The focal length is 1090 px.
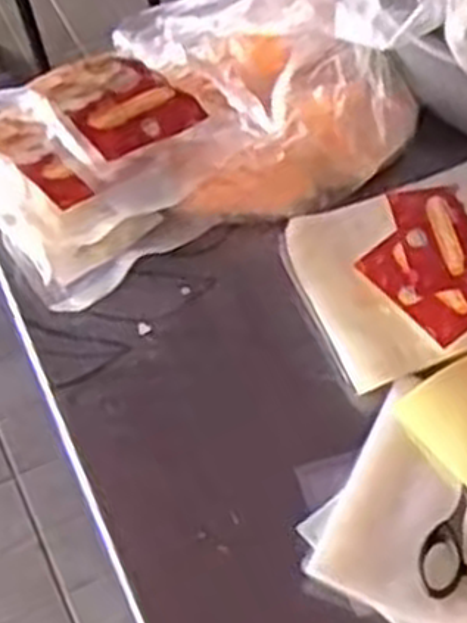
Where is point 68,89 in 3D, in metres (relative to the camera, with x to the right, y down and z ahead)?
(-0.125, -0.170, 0.841)

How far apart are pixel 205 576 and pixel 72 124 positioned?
0.35m

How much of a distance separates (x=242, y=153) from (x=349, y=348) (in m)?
0.17

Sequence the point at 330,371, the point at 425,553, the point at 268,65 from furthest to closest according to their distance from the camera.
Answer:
the point at 268,65 → the point at 330,371 → the point at 425,553

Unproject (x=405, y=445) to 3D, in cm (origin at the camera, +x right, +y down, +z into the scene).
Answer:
(11.6, 9.0, 72.9)

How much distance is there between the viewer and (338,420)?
751 millimetres

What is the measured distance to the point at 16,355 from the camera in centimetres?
166.5

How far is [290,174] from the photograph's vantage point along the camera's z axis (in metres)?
0.85

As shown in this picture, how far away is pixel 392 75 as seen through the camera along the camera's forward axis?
2.810ft

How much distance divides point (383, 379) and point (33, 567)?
0.87 metres

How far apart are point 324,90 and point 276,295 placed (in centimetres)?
17.5

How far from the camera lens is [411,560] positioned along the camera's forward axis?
685mm

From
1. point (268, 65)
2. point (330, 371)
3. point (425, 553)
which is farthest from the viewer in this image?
point (268, 65)

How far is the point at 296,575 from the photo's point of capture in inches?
27.14

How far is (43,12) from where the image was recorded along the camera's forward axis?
1843 mm

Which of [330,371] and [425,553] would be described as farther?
[330,371]

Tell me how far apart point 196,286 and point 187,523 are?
7.66 inches

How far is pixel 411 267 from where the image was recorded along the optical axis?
0.80 m

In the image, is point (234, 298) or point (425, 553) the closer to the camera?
point (425, 553)

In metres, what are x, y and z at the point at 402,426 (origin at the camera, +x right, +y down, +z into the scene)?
(0.115, 0.078, 0.736)

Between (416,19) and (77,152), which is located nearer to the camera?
(416,19)

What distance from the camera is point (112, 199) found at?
0.80 m

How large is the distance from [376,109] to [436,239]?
0.12 meters
